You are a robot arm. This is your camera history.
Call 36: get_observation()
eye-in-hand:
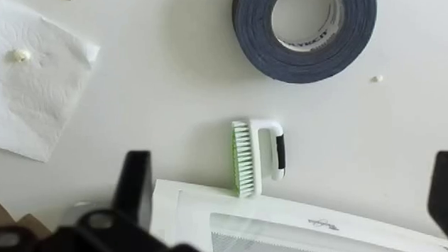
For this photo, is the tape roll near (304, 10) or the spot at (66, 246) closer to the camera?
Going with the spot at (66, 246).
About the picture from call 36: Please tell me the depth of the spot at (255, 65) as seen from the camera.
It's roughly 60.6 cm from the lens.
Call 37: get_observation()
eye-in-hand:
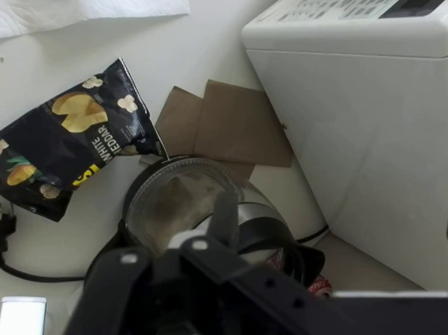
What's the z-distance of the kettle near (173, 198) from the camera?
That's 43.6 cm.
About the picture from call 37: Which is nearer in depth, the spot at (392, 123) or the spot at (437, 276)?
Going with the spot at (392, 123).
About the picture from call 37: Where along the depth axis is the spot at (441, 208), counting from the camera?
36.9 cm from the camera.
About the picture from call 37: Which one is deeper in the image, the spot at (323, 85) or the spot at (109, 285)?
The spot at (323, 85) is more distant.
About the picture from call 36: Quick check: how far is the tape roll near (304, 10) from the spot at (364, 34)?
The distance is about 7.2 cm.
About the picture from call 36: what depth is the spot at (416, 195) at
72.7 cm.
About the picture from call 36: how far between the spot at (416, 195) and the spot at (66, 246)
Straight line: 68.4 cm.
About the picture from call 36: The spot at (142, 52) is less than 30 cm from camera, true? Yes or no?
no
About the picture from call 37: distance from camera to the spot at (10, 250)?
Roughly 46.5 cm.
